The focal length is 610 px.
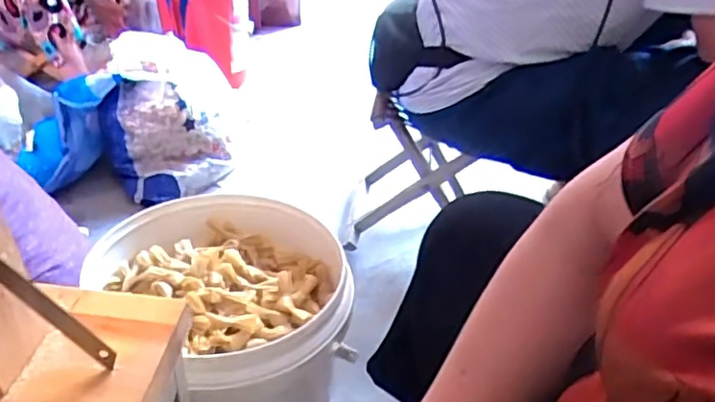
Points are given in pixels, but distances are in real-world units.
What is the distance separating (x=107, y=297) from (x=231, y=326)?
201 millimetres

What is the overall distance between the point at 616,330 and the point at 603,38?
759mm

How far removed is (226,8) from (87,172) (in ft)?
2.627

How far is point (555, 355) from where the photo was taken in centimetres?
39.7

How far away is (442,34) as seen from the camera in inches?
38.61

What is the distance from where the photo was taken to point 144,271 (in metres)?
0.670

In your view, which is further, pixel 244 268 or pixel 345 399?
pixel 345 399

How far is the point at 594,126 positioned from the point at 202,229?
573 mm

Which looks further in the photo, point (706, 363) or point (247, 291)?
point (247, 291)

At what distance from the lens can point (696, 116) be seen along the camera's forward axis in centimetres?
32.7

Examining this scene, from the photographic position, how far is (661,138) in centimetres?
34.1

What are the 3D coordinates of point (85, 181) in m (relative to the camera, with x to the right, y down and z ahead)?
(-0.625, -0.046, 1.333)

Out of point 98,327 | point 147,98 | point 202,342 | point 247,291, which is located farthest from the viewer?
point 147,98

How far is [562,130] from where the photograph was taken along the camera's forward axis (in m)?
0.941

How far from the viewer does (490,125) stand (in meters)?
0.956

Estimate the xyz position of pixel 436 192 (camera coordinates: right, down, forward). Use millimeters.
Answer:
(146, -14, 1208)

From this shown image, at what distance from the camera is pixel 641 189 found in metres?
0.345

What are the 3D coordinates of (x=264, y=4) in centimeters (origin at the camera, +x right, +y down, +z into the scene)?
(-39.9, -81.8, 258.5)

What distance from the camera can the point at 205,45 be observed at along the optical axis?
189.0 centimetres

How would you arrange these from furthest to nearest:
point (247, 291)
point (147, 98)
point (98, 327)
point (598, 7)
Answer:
point (147, 98) → point (598, 7) → point (247, 291) → point (98, 327)

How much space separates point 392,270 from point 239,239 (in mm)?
522

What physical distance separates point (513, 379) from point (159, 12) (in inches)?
69.92

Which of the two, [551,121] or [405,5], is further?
[405,5]
